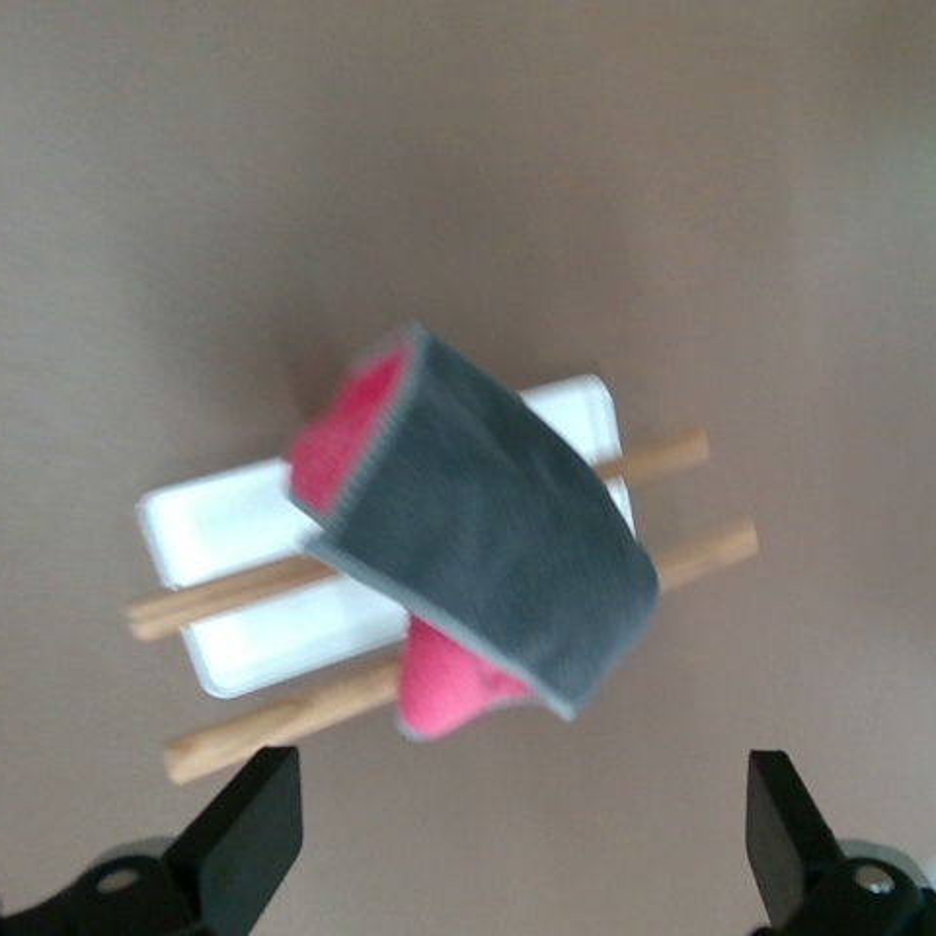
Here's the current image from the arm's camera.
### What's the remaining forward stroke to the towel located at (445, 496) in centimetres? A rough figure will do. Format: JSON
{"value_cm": 8}

